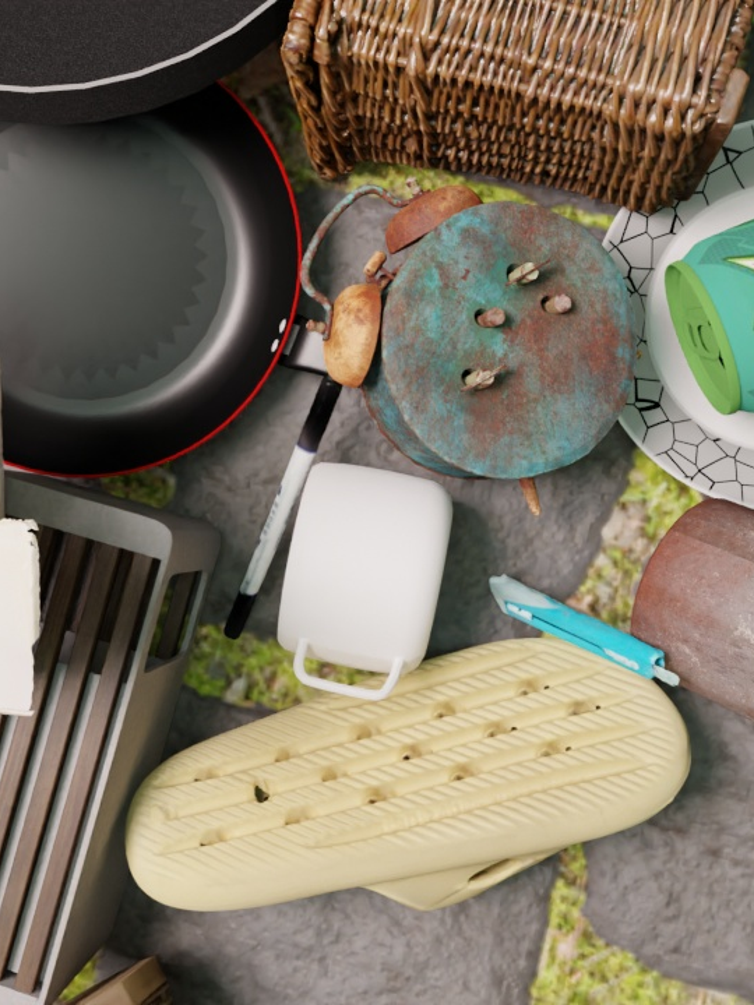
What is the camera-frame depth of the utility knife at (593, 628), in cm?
59.1
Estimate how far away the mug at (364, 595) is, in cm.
59.8
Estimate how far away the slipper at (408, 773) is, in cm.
60.7
